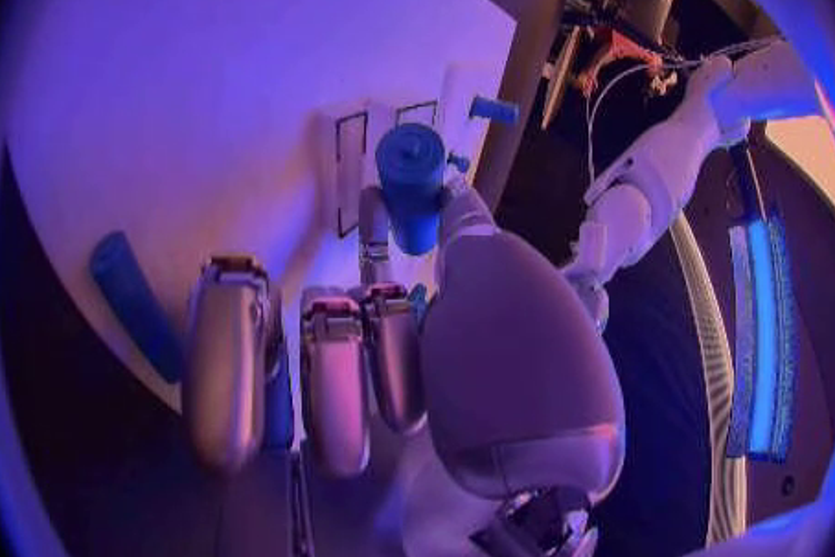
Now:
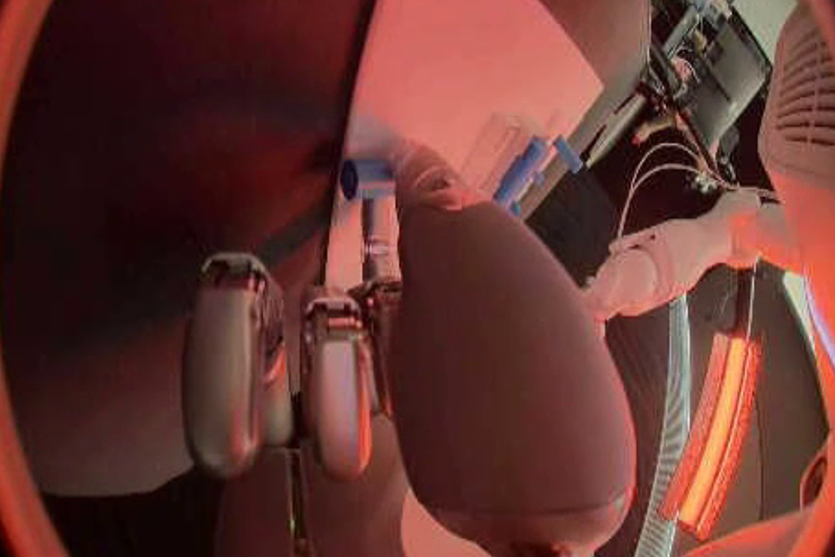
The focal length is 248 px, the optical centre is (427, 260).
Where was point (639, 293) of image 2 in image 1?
[634, 234]
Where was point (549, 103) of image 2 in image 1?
[429, 60]
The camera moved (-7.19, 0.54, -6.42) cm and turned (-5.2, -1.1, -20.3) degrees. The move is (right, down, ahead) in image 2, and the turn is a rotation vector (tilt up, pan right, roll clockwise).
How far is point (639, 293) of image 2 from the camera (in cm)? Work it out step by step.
In image 1: (634, 234)
Lens distortion: too large to triangulate
Depth ~ 29.9 cm
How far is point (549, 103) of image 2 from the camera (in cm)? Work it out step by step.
In image 1: (429, 60)
Lens distortion: too large to triangulate
Depth ~ 20.3 cm
